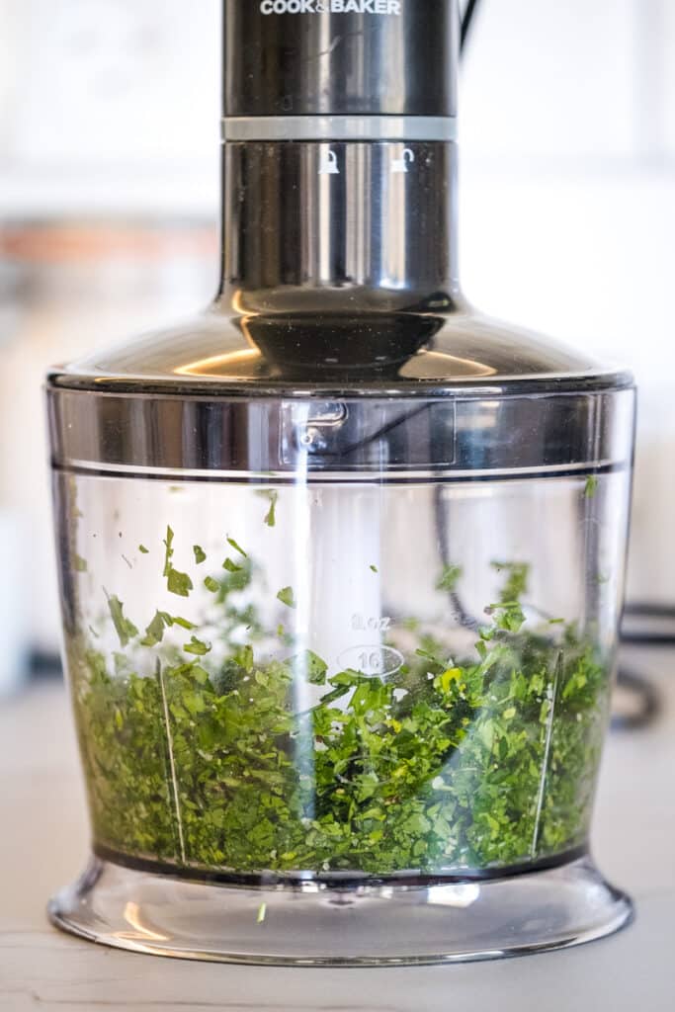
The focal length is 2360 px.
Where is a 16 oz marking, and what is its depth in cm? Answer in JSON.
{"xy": [373, 660], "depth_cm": 51.2}
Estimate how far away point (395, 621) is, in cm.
51.4
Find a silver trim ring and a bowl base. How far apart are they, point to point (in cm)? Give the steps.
Silver trim ring: pixel (338, 128), depth ≈ 52.1 cm
Bowl base: pixel (340, 917), depth ≈ 52.0 cm
Gap across the image ≈ 17.4 cm
Depth gap = 52.1 − 52.0 = 0.1 cm
Total distance = √(gap across the image² + depth gap²) = √(17.4² + 0.1²) = 17.4 cm
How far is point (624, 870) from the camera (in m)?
0.607
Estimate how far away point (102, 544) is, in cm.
53.7
